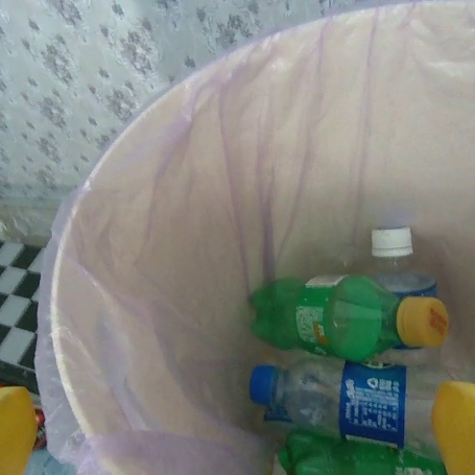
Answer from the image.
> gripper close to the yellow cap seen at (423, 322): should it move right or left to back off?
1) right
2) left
2) left
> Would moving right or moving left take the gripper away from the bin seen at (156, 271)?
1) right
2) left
1) right
